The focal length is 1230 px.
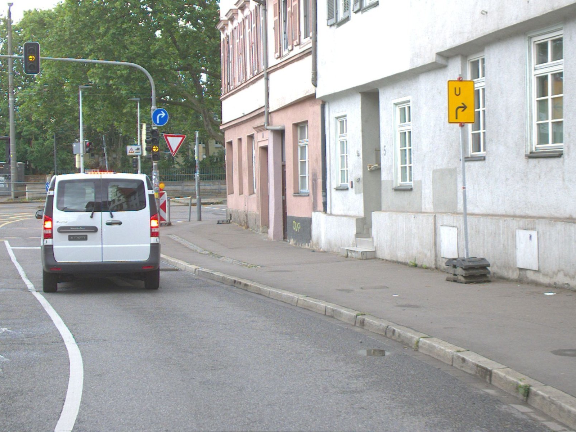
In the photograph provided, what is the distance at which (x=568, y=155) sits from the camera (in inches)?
653

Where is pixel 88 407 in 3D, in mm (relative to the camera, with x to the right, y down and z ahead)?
(-1454, 1384, 8962)

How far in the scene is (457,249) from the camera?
66.6 ft

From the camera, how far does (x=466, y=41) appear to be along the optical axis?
63.8 ft

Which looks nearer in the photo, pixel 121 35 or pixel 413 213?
pixel 413 213

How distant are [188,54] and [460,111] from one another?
5171 cm

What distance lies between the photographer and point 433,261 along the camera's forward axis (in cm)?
2130

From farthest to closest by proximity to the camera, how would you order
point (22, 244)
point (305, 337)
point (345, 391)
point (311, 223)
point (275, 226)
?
point (275, 226), point (22, 244), point (311, 223), point (305, 337), point (345, 391)

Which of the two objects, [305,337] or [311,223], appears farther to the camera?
[311,223]

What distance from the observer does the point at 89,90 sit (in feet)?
222

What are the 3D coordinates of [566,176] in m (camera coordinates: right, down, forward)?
(3.70, -0.52, 16.48)

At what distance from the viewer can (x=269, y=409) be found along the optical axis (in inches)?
346

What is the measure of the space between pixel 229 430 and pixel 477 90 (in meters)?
11.0

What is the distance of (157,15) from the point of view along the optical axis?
6606cm

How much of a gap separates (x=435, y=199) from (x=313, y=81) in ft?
29.9

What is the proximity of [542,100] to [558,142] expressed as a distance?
813 mm

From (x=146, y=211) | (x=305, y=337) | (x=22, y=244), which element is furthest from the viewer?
(x=22, y=244)

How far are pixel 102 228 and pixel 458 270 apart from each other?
231 inches

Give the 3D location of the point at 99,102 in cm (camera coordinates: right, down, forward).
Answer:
(-1042, -624, 6786)

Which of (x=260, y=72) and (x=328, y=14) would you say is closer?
(x=328, y=14)

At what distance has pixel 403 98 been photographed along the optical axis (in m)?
23.5

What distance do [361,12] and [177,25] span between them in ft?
134

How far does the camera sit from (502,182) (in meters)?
18.6
